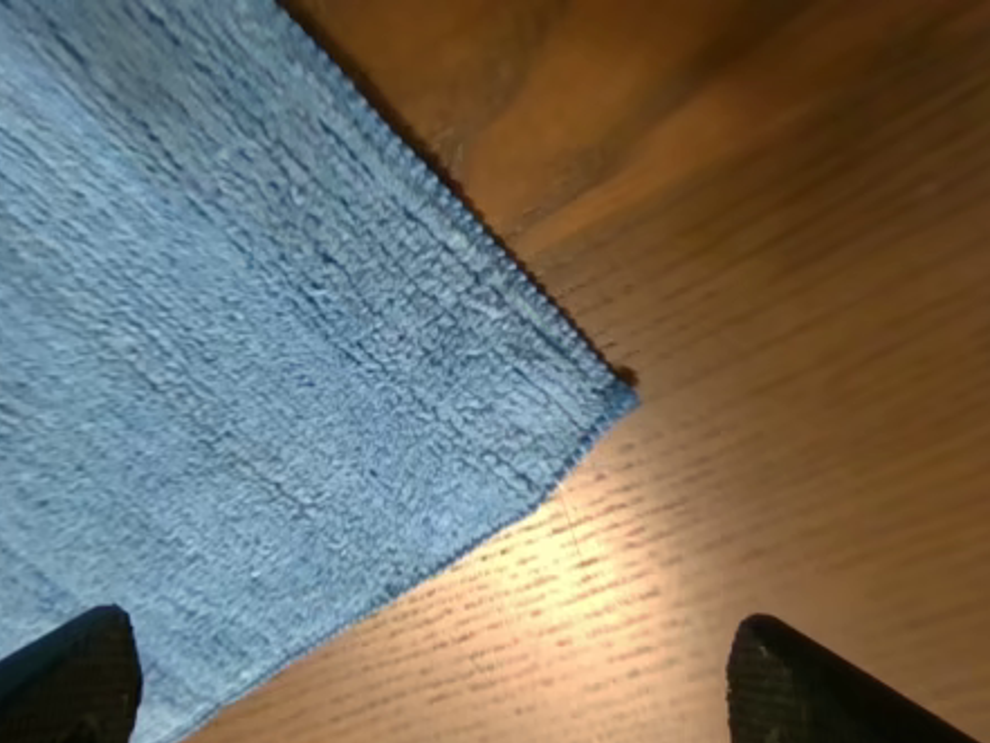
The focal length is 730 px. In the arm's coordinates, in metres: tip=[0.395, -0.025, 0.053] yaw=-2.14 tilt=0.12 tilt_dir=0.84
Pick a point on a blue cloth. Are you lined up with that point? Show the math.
Blue cloth: at (151, 369)
Where the gripper would land: (464, 446)
Offset right in the image ≈ -0.068 m
Offset up in the image ≈ 0.013 m
Image right, in the arm's axes = (cos(yaw), sin(yaw)) = (cos(-2.14), sin(-2.14)) = (-0.539, -0.842)
Image up, in the arm's axes = (-sin(yaw), cos(yaw)) = (0.842, -0.539)
Move = offset right × image right + offset up × image up = -0.068 × (-0.539, -0.842) + 0.013 × (0.842, -0.539) = (0.048, 0.050) m
New position = tip + move = (0.395, -0.025) + (0.048, 0.050) = (0.443, 0.025) m
Length of the move = √(0.048² + 0.050²) = 0.069 m
Lined up (within 0.02 m)? 0.069 ≥ 0.02, so no
